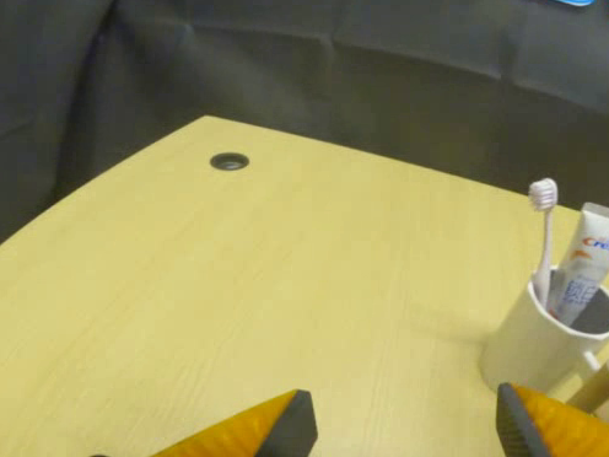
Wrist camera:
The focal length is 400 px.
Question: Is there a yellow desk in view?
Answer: yes

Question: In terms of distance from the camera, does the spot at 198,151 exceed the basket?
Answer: no basket in this image

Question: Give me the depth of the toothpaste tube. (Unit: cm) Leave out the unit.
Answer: 22.3

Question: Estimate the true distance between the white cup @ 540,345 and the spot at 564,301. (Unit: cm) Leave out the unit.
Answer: 4.4

